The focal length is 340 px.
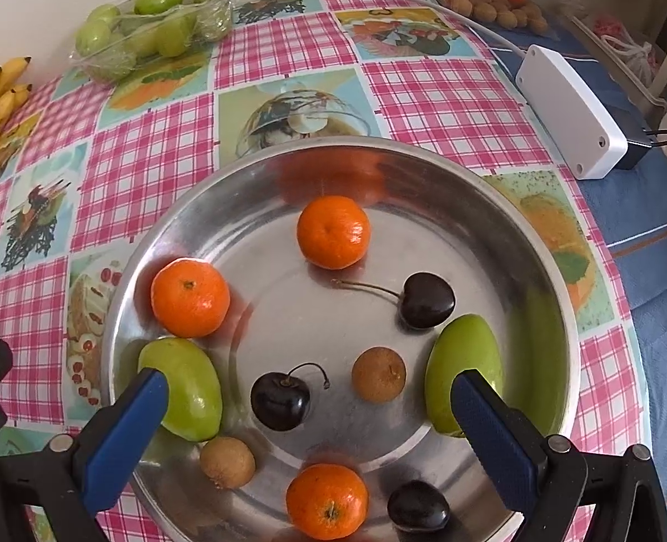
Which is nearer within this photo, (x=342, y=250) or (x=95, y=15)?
(x=342, y=250)

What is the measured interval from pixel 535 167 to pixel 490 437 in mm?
206

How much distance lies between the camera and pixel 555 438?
0.07 metres

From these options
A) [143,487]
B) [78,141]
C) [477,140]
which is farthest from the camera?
[78,141]

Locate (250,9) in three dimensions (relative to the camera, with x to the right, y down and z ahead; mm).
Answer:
(-92, -314, 311)

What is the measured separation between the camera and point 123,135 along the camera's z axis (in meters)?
0.24

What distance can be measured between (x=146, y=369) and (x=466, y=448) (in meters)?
0.15

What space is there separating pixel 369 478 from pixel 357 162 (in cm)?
16.7

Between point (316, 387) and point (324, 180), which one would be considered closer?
point (316, 387)

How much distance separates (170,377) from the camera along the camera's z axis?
13.6 centimetres

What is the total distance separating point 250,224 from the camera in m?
0.19

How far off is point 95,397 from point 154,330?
68 millimetres

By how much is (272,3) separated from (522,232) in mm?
377

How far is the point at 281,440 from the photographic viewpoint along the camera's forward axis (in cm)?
15.5

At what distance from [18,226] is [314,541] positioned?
1.130 feet

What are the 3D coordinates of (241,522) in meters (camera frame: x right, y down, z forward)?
(-0.043, 0.126, 0.131)

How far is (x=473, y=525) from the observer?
115 millimetres

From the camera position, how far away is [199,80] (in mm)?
253

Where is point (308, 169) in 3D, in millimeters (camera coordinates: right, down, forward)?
(-14, -57, 185)

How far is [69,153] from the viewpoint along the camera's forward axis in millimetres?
238

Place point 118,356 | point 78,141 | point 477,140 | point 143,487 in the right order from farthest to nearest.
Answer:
point 78,141 → point 477,140 → point 118,356 → point 143,487

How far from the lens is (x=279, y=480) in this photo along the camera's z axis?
0.15m

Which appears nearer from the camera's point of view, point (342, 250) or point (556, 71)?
point (342, 250)
